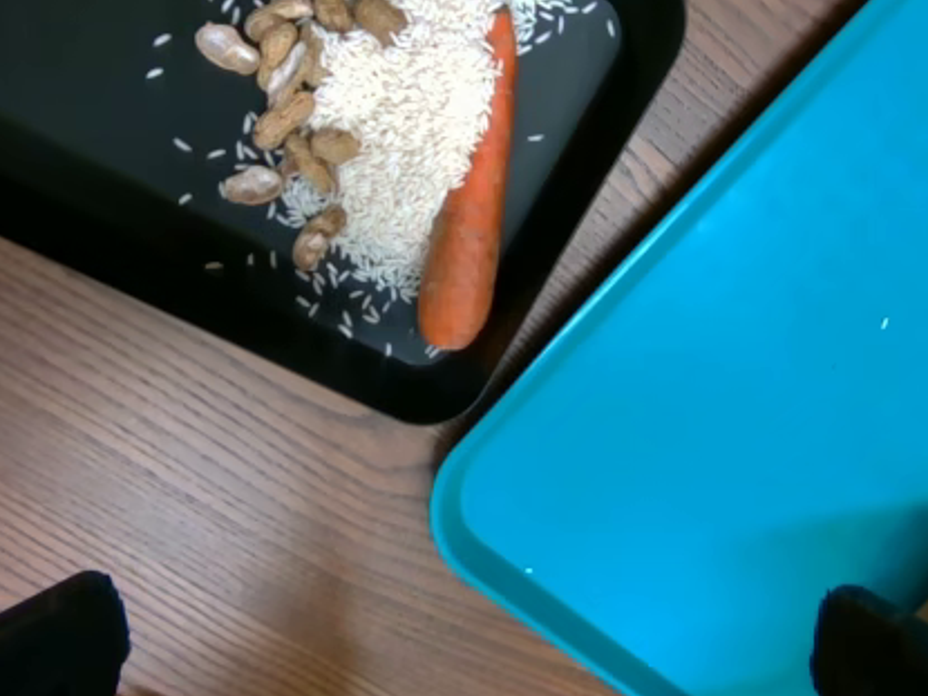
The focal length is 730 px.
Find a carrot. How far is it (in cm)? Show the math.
Location: (461, 260)
Opposite edges: (446, 347), (507, 12)
Apparent size = √((507 - 446)² + (347 - 12)²) = 341 px
Physical size ≈ 12.6 cm
Depth = focal length · physical size / apparent size = 730 · 12.6 / 341 = 27.0 cm
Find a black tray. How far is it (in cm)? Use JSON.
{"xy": [39, 153], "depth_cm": 27.2}
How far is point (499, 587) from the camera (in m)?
0.34
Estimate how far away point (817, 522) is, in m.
0.36
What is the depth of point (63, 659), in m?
0.08
